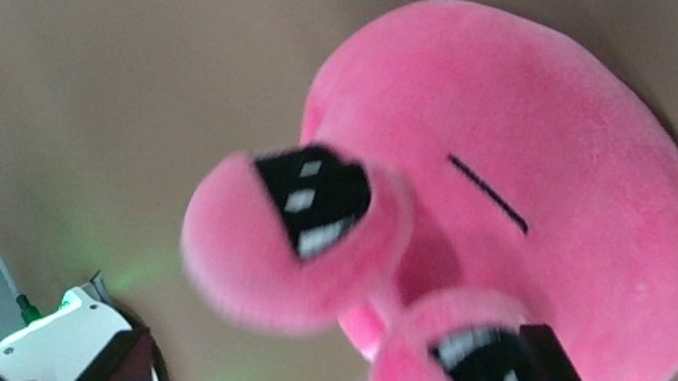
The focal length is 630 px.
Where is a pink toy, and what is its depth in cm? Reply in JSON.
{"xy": [476, 188], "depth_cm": 21.1}
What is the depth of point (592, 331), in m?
0.21
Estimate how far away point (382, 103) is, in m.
0.23
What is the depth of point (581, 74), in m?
0.25
